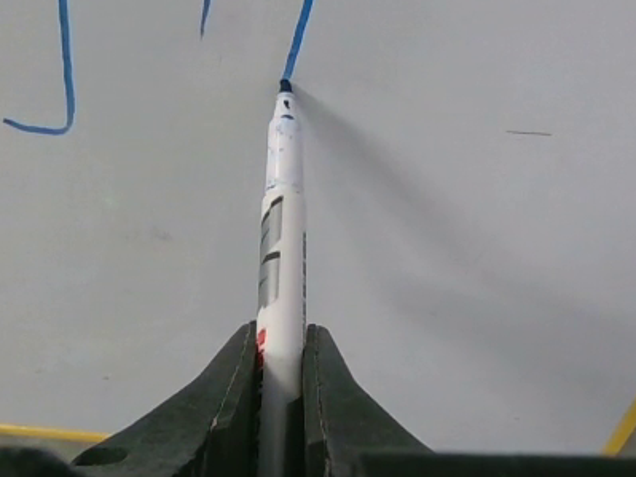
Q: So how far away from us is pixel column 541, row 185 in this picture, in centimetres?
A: 17.5 centimetres
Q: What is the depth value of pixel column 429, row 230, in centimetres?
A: 18.7 centimetres
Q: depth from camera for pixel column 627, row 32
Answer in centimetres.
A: 14.7 centimetres
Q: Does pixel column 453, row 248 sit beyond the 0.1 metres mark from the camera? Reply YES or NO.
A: YES
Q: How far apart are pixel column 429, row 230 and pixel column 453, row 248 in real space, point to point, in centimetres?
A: 1.0 centimetres
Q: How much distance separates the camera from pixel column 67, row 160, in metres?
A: 0.186 metres
